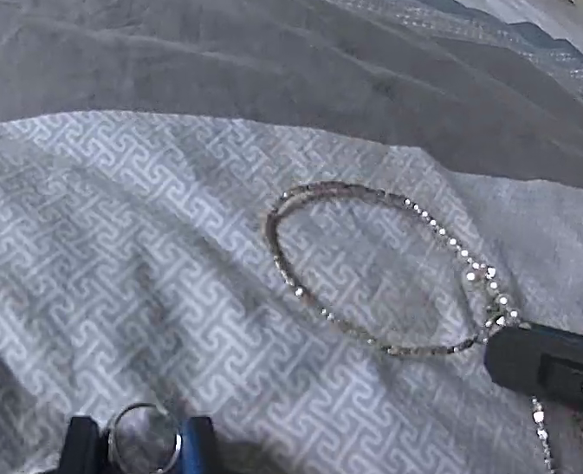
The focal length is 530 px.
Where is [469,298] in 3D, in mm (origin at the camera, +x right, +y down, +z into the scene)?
(66, 20, 186)

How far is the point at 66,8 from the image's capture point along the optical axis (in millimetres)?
232

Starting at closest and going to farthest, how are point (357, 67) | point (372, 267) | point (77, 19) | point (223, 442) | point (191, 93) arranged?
point (223, 442)
point (372, 267)
point (191, 93)
point (77, 19)
point (357, 67)

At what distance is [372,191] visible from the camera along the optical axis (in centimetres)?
20.2

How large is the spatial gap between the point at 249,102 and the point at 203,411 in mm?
132

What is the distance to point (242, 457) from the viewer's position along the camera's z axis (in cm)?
11.8

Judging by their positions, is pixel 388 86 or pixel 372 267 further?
pixel 388 86

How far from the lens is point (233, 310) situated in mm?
143

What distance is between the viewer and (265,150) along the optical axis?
0.196 m

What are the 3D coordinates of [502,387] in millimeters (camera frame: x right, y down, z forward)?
(74, 47, 165)

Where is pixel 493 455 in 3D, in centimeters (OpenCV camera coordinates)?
(6.5, 6.2, 14.5)

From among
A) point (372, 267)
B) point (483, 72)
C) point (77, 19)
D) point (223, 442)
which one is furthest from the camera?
point (483, 72)

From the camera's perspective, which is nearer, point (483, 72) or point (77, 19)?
point (77, 19)

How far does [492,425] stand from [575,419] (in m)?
0.047

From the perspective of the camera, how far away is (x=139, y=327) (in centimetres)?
13.0

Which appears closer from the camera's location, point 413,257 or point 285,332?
point 285,332

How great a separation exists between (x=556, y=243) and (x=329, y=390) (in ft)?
0.525

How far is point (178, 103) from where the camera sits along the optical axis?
0.198 metres

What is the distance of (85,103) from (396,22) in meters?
0.242

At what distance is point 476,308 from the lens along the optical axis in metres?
0.185

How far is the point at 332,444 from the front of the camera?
128mm

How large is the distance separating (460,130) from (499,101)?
7.2 centimetres
